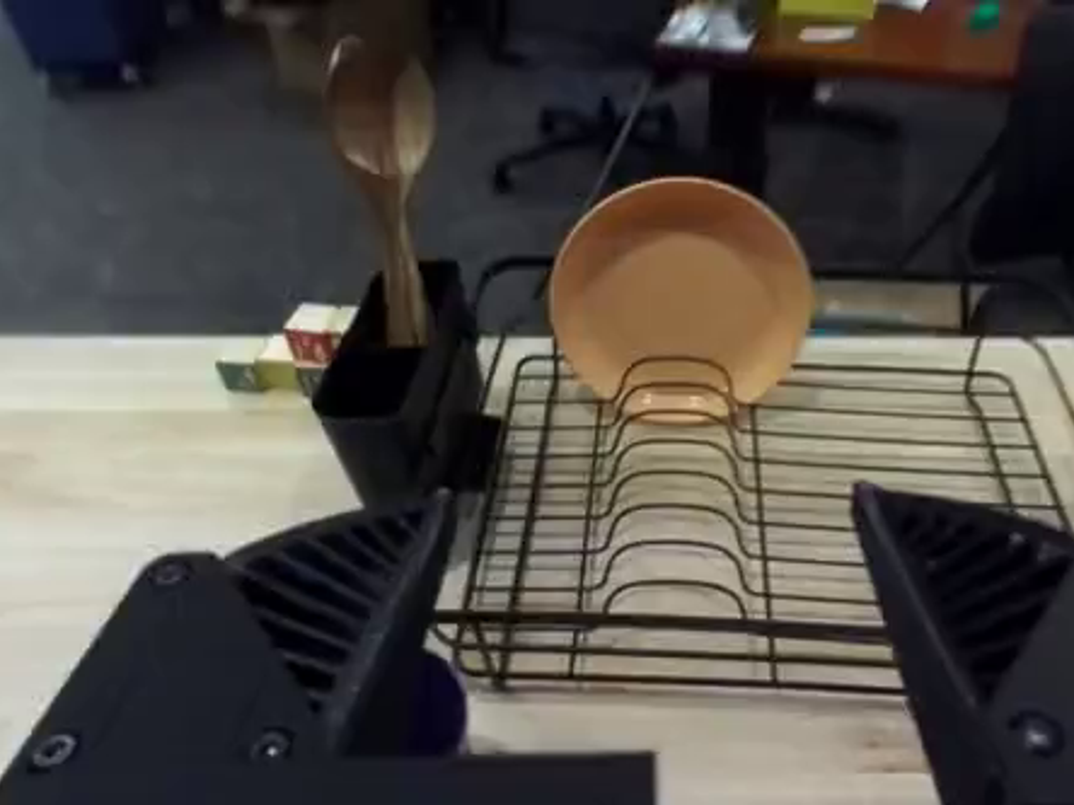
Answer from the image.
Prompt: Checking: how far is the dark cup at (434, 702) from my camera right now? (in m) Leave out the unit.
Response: 0.387

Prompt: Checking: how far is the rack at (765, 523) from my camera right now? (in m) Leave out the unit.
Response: 0.572

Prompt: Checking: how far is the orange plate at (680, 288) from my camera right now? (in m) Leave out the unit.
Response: 0.603

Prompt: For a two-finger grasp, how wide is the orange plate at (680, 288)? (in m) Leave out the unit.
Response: 0.171

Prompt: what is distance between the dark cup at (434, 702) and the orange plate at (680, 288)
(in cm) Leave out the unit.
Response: 32.6

